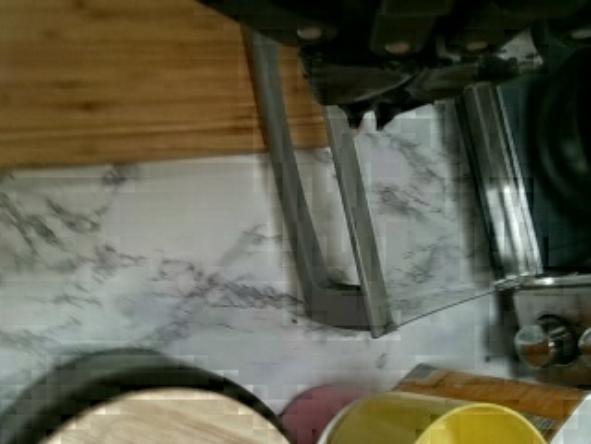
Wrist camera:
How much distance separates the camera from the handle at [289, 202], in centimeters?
40.9

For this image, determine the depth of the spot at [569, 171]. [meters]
0.464

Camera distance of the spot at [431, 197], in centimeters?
49.9

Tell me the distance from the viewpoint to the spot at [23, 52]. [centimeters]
36.5

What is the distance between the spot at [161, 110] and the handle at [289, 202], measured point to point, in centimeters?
11.1

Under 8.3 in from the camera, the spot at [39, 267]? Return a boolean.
False

